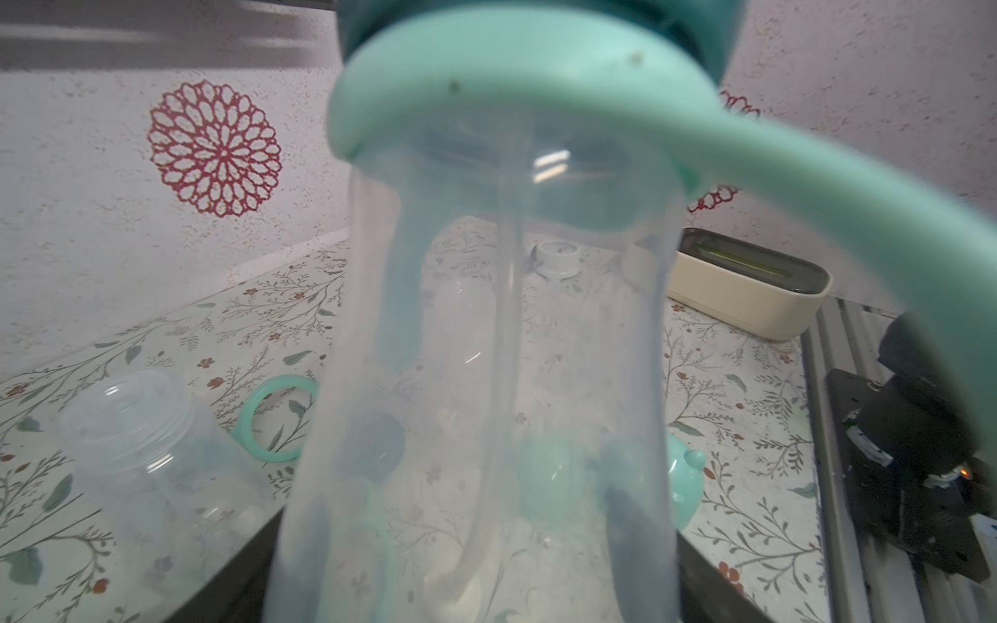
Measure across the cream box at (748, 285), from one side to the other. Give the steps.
Actual span ≈ 12.2 cm
Edge pixels: (736, 328), (761, 246)
Span in pixels = √((761 − 736)² + (328 − 246)²) = 86 px
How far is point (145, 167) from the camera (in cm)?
44.8
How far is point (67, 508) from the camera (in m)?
0.271
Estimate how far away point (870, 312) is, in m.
0.498
